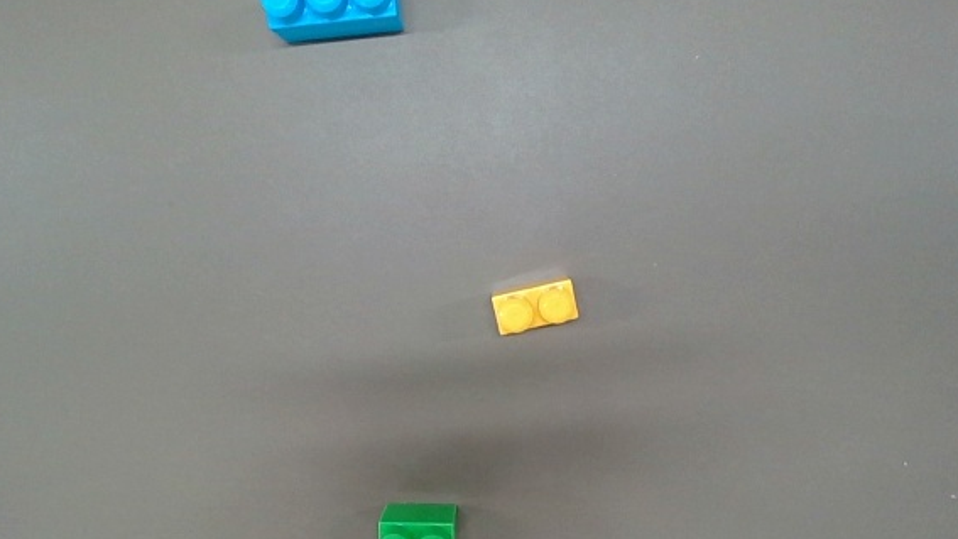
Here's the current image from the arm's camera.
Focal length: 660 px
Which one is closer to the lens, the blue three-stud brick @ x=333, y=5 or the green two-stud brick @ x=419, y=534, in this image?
The blue three-stud brick
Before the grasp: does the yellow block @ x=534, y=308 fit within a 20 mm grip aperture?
No
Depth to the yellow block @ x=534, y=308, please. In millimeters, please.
About 495 mm
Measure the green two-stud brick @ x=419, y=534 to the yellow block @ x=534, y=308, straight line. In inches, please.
About 8 in
